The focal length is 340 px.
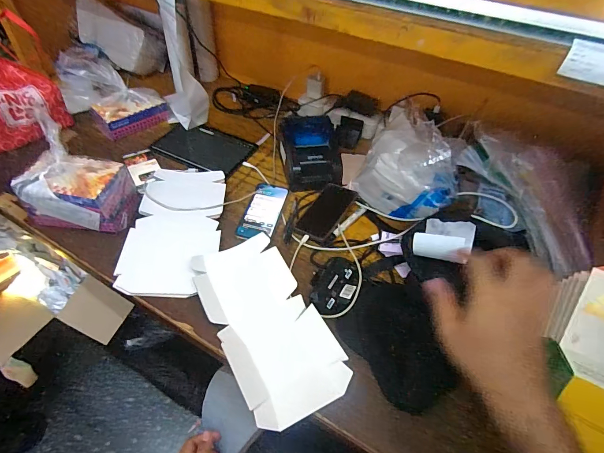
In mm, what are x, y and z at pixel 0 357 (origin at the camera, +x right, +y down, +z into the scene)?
(-762, 329, 761)

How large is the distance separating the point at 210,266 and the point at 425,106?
26.03 inches

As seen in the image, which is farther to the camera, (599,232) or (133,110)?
(133,110)

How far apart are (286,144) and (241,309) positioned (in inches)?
16.54

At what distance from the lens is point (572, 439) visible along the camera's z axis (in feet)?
1.051

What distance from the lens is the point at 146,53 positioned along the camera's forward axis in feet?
3.412

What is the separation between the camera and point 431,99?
2.850 feet

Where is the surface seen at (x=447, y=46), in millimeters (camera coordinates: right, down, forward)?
(186, -233, 465)

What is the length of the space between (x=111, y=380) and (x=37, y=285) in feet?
1.578

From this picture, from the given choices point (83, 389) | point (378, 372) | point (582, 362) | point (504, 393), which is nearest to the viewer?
point (504, 393)

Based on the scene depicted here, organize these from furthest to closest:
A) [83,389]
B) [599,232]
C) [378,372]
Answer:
[83,389] → [599,232] → [378,372]

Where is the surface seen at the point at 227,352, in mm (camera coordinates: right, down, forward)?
(-119, 198, 509)

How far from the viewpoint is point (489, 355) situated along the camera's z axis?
35.5cm

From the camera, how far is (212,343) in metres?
0.551

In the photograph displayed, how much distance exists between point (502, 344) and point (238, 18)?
1.021m

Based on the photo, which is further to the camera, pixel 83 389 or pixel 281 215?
pixel 83 389

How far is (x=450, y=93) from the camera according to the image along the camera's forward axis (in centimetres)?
84.2

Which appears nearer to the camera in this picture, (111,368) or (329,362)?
(329,362)

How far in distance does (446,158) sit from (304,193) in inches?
13.37

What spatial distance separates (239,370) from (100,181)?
1.435ft

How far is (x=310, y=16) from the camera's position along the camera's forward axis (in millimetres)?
526

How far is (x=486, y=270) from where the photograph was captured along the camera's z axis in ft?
1.283

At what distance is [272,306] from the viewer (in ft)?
1.950
